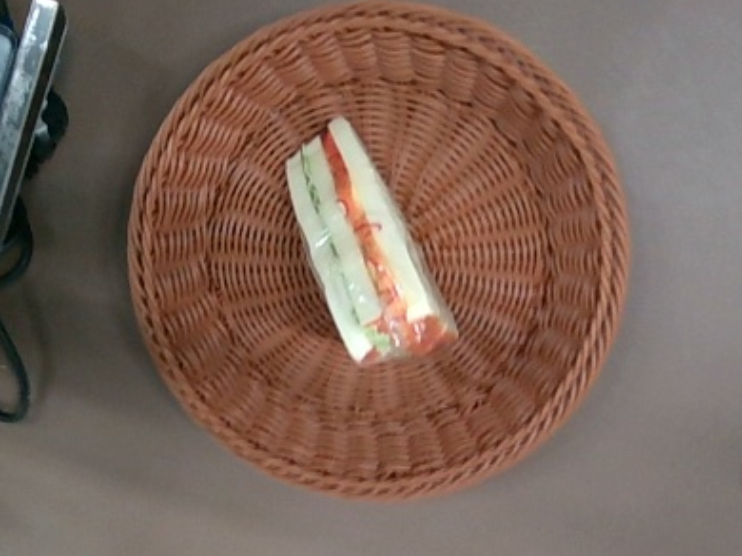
Q1. Is the breadth of the round reddish-brown wicker basket smaller than 10 cm? Yes or no?
A1. No

Q2. The round reddish-brown wicker basket — depth? [cm]
A2. About 45 cm

